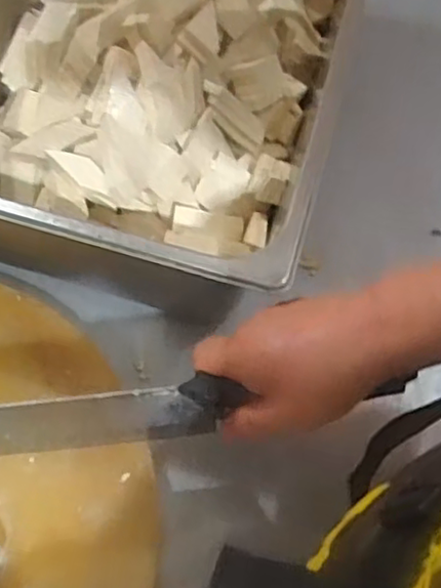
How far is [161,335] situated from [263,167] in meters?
0.16

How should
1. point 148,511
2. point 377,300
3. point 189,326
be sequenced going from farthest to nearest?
point 189,326 > point 148,511 > point 377,300

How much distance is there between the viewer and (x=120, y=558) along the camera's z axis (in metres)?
0.46

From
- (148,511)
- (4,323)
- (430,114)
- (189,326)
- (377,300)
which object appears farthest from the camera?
(430,114)

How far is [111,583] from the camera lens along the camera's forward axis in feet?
1.48

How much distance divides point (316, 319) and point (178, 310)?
0.19 metres

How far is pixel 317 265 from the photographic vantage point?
616mm

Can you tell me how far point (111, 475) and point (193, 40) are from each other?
363 millimetres

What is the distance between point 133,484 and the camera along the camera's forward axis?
0.48 meters

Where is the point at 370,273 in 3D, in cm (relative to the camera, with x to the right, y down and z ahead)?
(13.2, -2.0, 61.8)

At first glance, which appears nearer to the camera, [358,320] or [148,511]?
[358,320]

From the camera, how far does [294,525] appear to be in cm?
51.2

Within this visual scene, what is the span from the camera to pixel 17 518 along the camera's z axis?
465 mm

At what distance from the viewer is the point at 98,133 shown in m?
0.53

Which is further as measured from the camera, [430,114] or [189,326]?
[430,114]

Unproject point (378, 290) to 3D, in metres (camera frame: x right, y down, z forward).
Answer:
(0.091, -0.003, 0.402)

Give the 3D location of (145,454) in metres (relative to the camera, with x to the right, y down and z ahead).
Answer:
(-0.056, 0.116, 0.490)

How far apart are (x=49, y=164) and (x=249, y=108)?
0.18 metres

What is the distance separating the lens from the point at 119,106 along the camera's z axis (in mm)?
527

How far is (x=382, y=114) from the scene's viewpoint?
2.347 ft

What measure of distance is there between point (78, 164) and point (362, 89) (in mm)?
346

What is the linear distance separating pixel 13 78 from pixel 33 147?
89 mm

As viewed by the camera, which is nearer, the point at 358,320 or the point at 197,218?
the point at 358,320
